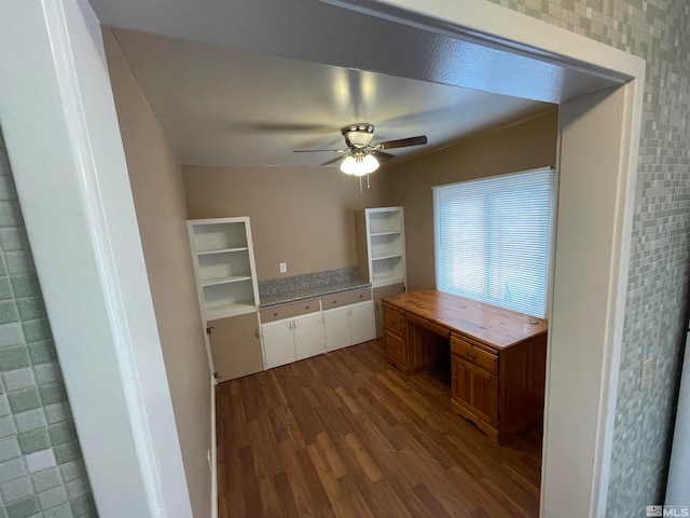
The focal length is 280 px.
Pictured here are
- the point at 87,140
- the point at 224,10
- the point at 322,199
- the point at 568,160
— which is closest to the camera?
the point at 87,140

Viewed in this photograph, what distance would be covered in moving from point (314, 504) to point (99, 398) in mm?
1996

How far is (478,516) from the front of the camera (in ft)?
5.51

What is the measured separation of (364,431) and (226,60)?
267 cm

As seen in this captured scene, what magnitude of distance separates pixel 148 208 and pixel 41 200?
94cm

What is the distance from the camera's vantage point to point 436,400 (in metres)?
2.69

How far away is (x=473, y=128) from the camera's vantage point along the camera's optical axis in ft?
8.46

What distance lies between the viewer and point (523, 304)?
2.63 metres

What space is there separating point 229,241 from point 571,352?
3.34 m

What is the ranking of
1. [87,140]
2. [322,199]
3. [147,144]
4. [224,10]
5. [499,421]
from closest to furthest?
[87,140] → [224,10] → [147,144] → [499,421] → [322,199]

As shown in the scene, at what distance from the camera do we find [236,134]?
2219 millimetres

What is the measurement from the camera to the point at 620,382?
3.21ft

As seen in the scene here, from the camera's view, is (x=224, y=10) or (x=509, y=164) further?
(x=509, y=164)

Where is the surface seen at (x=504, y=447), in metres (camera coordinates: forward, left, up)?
(2.14, -1.20, -1.43)

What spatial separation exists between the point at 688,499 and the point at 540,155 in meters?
2.17

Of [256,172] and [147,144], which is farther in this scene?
[256,172]

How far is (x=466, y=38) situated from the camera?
0.54 meters

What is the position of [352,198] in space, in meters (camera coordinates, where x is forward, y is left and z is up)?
(4.10, -0.10, 0.88)

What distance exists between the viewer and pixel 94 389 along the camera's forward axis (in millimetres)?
385

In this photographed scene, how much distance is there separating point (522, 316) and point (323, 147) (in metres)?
2.44

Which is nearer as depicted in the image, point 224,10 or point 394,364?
point 224,10

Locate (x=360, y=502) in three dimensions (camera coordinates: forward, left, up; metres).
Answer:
(1.81, -0.10, -1.56)

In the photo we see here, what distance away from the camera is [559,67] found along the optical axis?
0.68m
